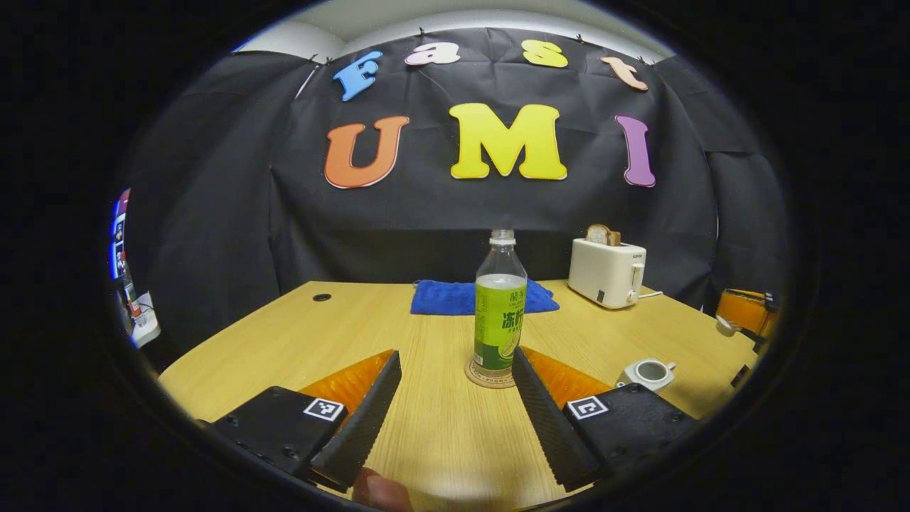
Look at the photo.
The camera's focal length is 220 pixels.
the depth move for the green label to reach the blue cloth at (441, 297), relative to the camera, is farther
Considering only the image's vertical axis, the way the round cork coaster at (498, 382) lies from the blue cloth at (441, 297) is down.
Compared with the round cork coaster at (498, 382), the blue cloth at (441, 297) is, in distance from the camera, farther.
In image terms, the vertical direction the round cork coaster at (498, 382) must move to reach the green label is up.
